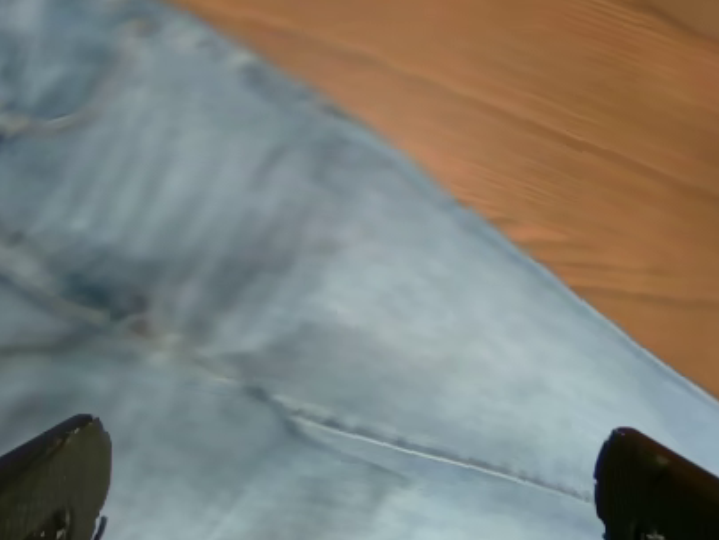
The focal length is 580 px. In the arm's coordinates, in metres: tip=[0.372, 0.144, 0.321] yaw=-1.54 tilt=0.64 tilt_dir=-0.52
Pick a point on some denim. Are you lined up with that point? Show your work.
Denim: at (247, 277)
Spot straight below the gripper: (181, 325)
Gap right in the picture ≈ 0.045 m
Gap up in the picture ≈ 0.034 m
Picture right, in the arm's axes = (cos(yaw), sin(yaw)) = (cos(-1.54), sin(-1.54)) = (0.031, -1.000)
Picture up, in the arm's axes = (-sin(yaw), cos(yaw)) = (1.000, 0.031)
Move = gap right · picture right + gap up · picture up = 0.045 · (0.031, -1.000) + 0.034 · (1.000, 0.031) = (0.035, -0.044) m
Target = tip + move = (0.372, 0.144) + (0.035, -0.044) = (0.407, 0.100) m
Length of the move = √(0.035² + (-0.044)²) = 0.056 m
Lined up (within 0.02 m)? 0.056 ≥ 0.02, so no
